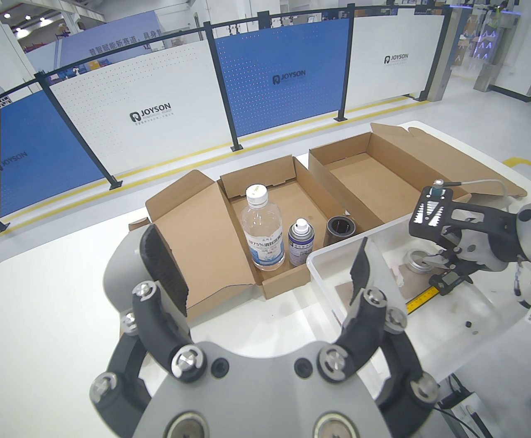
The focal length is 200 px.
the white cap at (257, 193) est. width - 0.029 m.
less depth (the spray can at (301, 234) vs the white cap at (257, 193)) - The white cap.
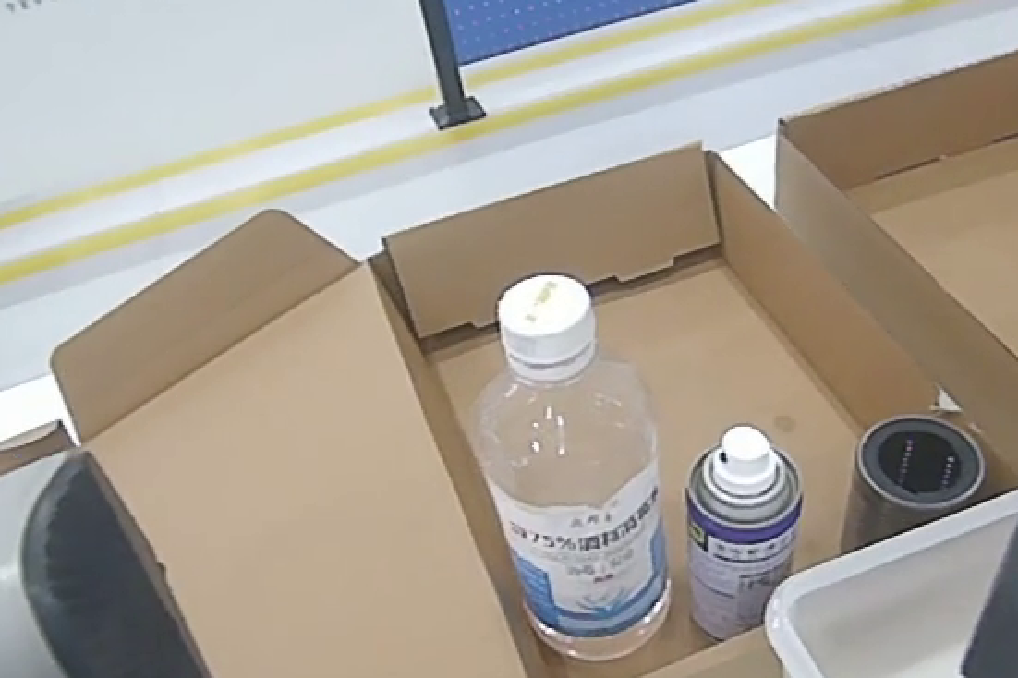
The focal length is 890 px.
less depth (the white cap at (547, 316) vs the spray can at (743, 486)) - The white cap.
